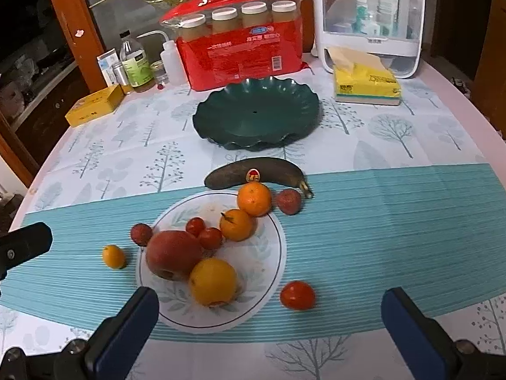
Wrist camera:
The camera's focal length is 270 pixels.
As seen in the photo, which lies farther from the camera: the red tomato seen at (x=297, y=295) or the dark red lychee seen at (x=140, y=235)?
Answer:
the dark red lychee
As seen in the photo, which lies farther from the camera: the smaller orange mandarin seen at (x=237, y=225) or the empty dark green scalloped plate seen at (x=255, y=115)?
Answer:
the empty dark green scalloped plate
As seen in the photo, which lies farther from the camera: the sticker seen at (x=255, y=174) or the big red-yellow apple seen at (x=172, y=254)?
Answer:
the sticker
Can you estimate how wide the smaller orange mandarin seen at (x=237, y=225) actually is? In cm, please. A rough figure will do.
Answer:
5cm
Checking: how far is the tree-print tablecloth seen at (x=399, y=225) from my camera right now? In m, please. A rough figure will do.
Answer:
0.32m
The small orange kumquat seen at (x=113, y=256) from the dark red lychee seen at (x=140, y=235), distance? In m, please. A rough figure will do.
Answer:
0.05m
